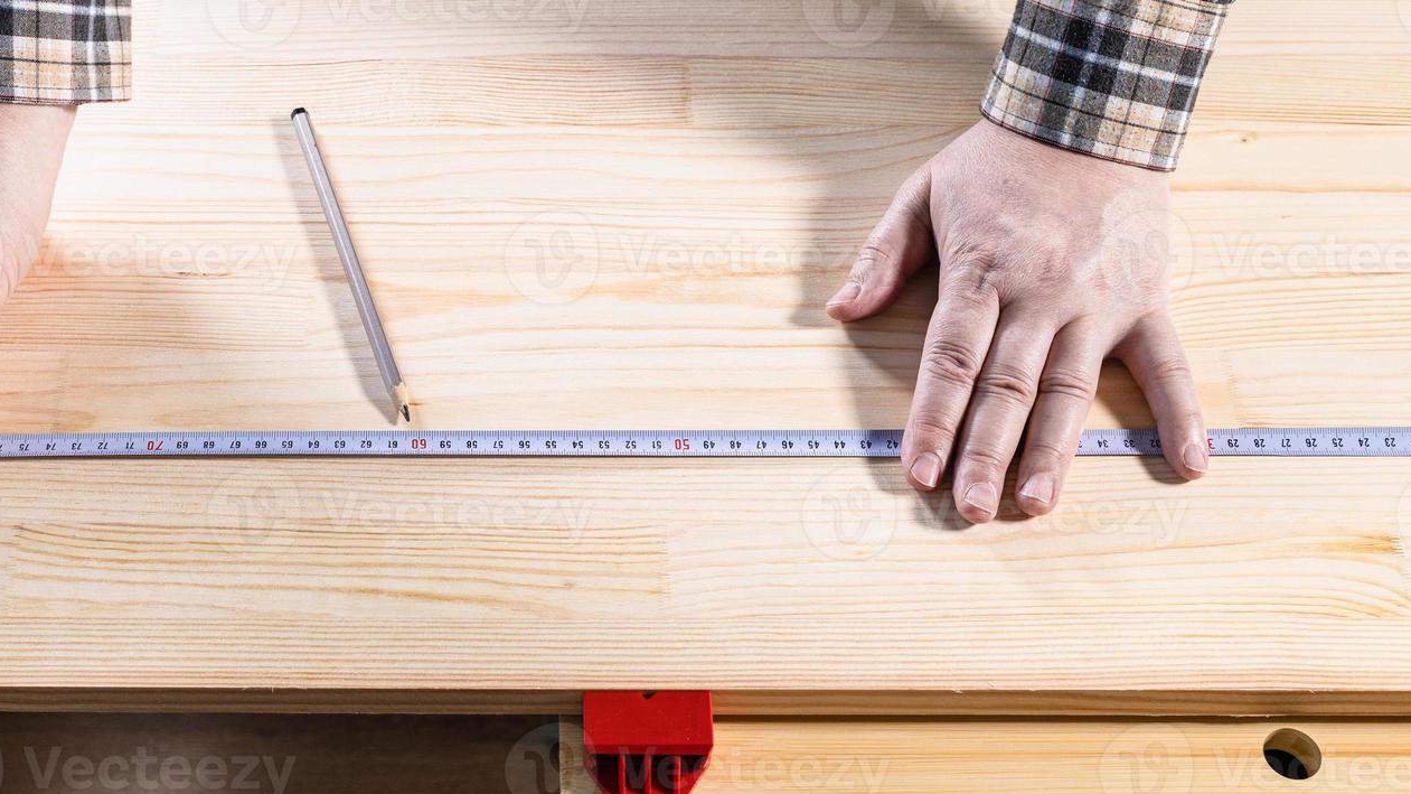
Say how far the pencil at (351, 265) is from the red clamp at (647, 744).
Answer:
9.5 inches
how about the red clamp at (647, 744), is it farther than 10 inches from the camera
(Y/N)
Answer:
Y
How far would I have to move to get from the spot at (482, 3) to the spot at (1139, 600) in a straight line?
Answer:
16.1 inches
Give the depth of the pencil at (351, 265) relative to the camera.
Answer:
26.9 inches
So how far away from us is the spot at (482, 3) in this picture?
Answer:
30.5 inches
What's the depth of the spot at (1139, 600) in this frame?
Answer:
24.5 inches
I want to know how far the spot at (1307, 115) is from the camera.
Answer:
29.3 inches
